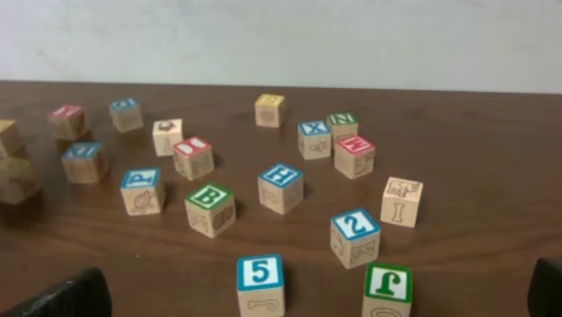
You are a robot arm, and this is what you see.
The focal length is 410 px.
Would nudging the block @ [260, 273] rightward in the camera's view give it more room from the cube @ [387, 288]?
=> No.
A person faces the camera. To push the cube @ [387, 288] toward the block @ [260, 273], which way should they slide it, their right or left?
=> Right.
